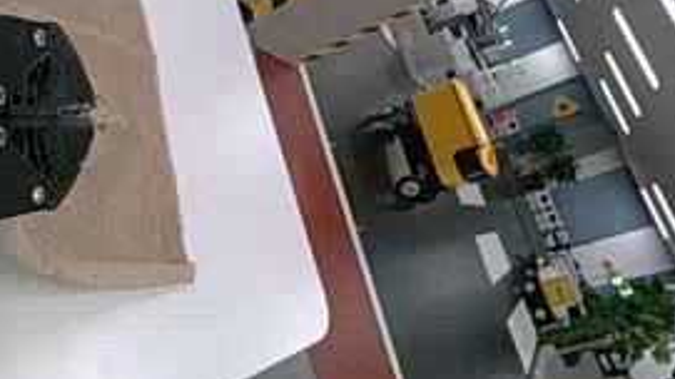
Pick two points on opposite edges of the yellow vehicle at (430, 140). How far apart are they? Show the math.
True size ≈ 72.3 cm
Edge pixels: (414, 98), (450, 189)
Size in pixels = √((450 - 414)² + (189 - 98)²) = 98 px
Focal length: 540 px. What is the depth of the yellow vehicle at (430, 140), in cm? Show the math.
Distance from the camera = focal length · true size / size in pixels = 540 · 72.3 / 98 = 398.4 cm
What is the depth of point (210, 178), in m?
0.50
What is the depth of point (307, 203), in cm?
267.0
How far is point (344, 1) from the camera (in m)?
2.62
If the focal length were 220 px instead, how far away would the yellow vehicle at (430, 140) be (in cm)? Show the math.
Distance from the camera = focal length · true size / size in pixels = 220 · 72.3 / 98 = 162.3 cm
